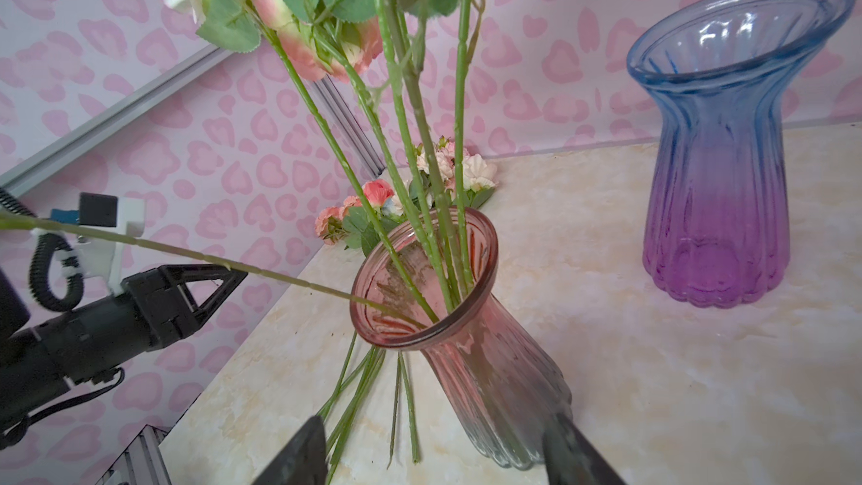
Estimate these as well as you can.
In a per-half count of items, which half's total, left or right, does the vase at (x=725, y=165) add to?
right
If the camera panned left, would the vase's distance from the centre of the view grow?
yes
